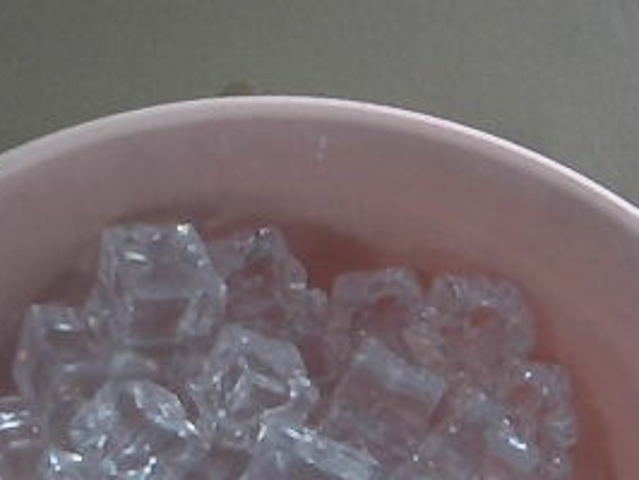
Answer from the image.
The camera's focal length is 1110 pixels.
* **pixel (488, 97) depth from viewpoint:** 28 cm.
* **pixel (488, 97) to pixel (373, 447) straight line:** 10 cm.
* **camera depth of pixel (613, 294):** 20 cm.
